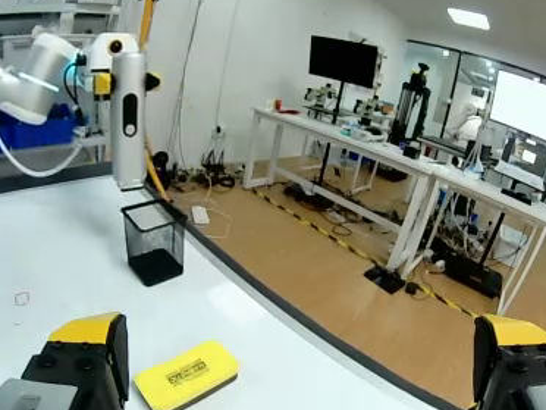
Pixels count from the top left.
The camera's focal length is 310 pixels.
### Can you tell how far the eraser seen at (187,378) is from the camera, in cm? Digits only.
26.9

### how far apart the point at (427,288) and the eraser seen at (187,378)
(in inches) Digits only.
75.0

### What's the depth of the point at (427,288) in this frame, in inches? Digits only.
70.4

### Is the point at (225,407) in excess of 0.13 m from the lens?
Yep.

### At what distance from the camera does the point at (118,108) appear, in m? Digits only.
0.355

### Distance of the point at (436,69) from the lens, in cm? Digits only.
477.2

